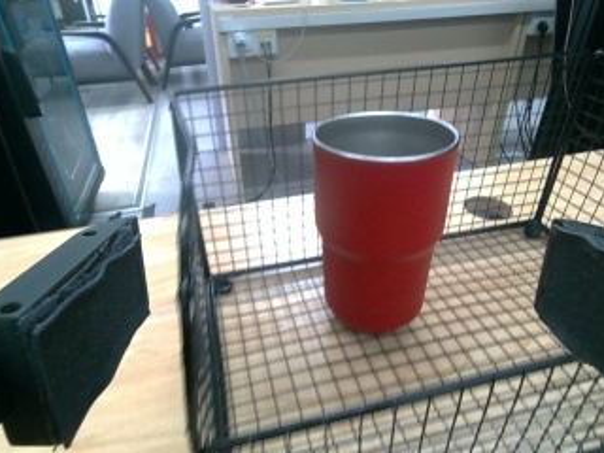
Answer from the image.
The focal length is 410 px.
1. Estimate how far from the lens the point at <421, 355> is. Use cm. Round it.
roughly 28 centimeters
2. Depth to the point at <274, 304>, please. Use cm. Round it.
roughly 32 centimeters
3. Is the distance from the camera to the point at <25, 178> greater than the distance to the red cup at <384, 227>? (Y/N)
Y
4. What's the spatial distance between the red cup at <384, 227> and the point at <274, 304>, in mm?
roughly 132 millimeters
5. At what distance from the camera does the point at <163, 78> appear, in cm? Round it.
roughly 340 centimeters
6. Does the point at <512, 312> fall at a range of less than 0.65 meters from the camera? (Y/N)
Y
